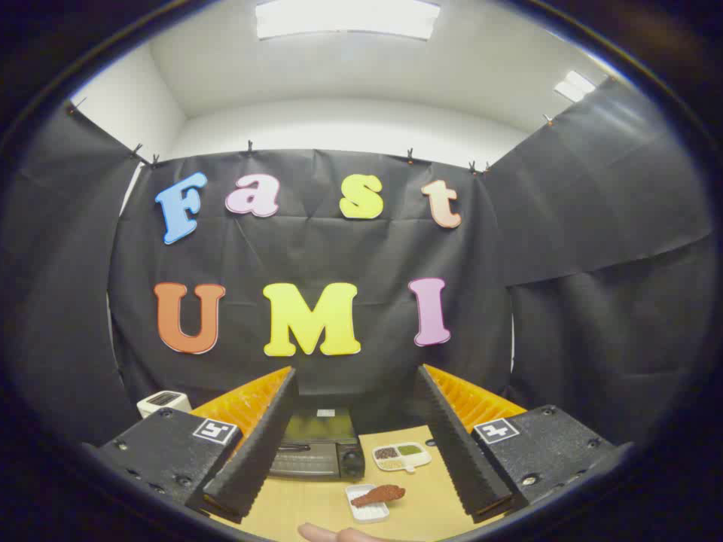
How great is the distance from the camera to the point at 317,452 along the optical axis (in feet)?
1.20

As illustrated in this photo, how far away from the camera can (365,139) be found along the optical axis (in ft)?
4.10

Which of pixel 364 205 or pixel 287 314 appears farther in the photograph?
pixel 364 205

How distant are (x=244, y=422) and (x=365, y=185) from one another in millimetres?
1085

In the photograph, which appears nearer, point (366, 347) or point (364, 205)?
point (366, 347)

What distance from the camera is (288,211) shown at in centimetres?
92.8

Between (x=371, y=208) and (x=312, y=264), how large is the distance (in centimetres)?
37.0

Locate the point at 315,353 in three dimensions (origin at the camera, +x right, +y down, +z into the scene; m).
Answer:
(-0.163, 0.337, 0.810)

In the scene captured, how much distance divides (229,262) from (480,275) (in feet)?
3.42

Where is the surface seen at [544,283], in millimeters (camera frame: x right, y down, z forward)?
(739, 53, 773)

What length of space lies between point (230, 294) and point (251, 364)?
305 millimetres

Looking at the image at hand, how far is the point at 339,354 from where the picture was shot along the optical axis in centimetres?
82.4

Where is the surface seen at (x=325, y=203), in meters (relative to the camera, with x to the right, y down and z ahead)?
(-0.149, -0.323, 0.970)

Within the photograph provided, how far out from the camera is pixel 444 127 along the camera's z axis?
1439 millimetres

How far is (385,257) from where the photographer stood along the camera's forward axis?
0.96m

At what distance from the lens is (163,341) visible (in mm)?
669

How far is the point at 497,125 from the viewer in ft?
5.23

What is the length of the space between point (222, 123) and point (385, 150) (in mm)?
1207

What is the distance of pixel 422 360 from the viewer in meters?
0.86

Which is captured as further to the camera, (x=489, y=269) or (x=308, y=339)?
(x=489, y=269)

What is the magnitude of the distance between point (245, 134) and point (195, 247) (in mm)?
969
